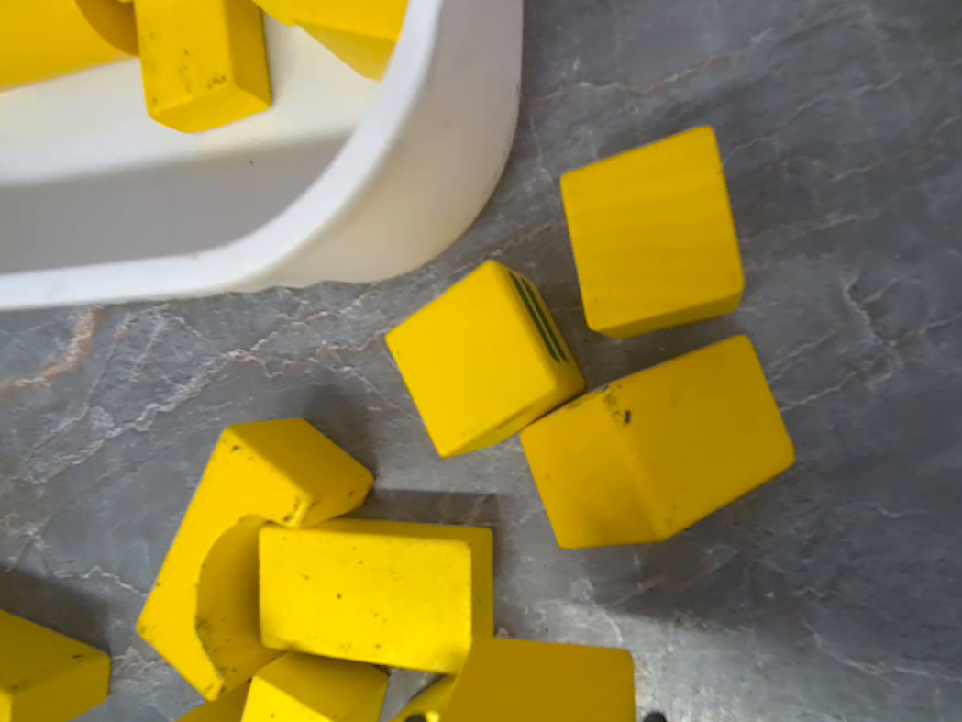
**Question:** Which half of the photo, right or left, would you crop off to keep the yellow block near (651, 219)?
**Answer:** Left.

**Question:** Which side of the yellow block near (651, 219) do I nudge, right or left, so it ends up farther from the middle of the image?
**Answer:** Left.

